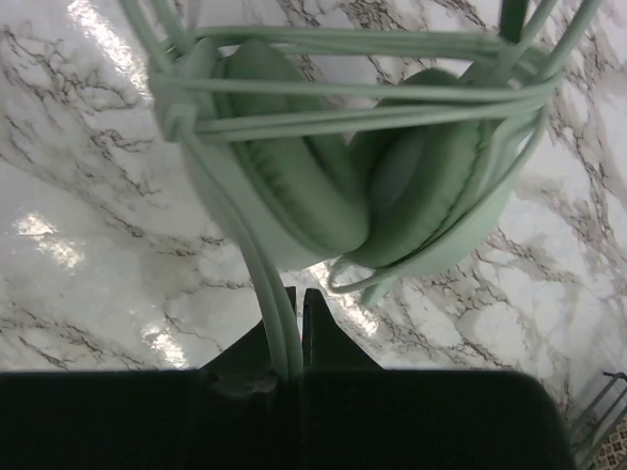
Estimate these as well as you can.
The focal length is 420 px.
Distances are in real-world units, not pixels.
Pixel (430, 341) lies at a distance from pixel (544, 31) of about 276 mm.
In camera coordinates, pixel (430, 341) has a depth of 347 mm.
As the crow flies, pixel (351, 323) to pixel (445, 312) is 84 mm.
